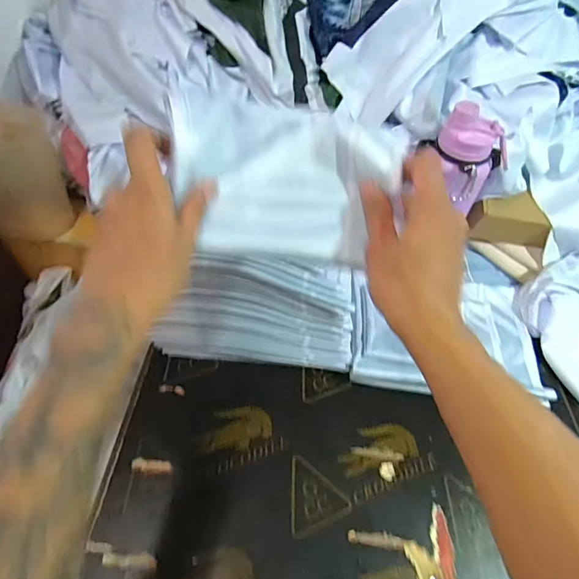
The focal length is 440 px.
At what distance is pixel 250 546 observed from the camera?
0.49 metres

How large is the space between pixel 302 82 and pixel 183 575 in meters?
0.68

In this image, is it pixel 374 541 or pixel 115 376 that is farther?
pixel 374 541

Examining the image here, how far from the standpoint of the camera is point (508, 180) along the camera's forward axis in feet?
2.11

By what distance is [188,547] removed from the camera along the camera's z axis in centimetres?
49.0

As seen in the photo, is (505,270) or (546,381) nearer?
(546,381)

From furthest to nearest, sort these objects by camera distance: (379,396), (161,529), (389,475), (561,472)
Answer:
(379,396), (389,475), (161,529), (561,472)

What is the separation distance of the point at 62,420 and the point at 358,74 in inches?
25.25

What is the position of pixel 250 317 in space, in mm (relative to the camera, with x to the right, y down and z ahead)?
(-54, 39, 601)

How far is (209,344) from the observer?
631mm

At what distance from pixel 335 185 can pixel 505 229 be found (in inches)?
20.02

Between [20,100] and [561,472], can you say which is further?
[20,100]

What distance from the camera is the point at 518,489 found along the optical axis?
0.805ft

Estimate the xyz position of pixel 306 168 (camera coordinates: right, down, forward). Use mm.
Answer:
(15, -101, 363)

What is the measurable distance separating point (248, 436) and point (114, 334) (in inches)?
13.95

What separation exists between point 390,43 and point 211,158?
46.0 cm

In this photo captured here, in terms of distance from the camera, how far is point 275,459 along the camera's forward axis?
56.1cm

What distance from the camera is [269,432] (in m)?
0.58

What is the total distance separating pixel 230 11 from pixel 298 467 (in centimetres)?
67.3

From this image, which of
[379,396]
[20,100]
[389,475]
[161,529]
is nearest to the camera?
[161,529]

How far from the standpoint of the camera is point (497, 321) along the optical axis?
71.0 cm

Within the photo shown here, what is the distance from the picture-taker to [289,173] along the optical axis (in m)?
0.36

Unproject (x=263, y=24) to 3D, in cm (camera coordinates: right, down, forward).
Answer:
(-4.0, -40.4, 66.5)
